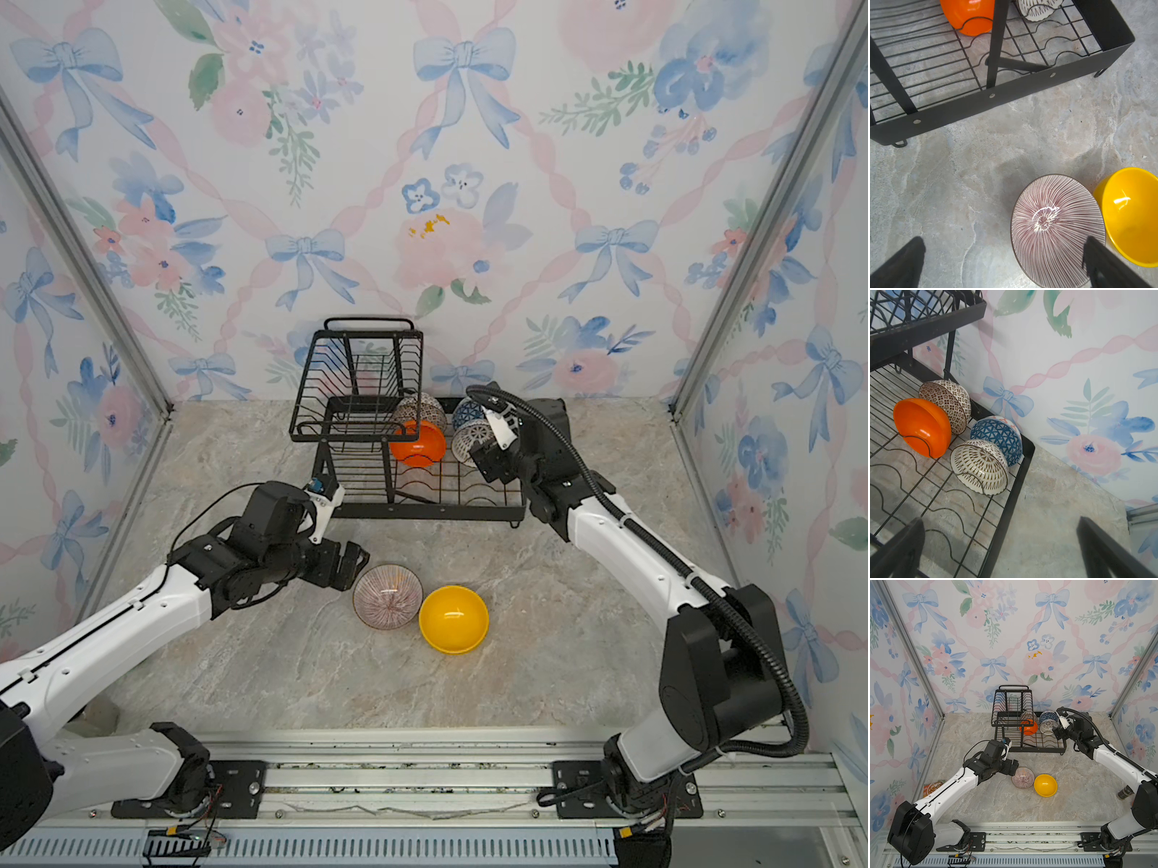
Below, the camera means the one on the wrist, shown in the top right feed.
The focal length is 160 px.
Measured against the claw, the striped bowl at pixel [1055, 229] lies right.
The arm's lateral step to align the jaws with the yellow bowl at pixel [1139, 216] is 20.1 cm right.
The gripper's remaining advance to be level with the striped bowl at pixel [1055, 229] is 9.5 cm.
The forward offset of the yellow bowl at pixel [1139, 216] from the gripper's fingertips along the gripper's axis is 11.2 cm.
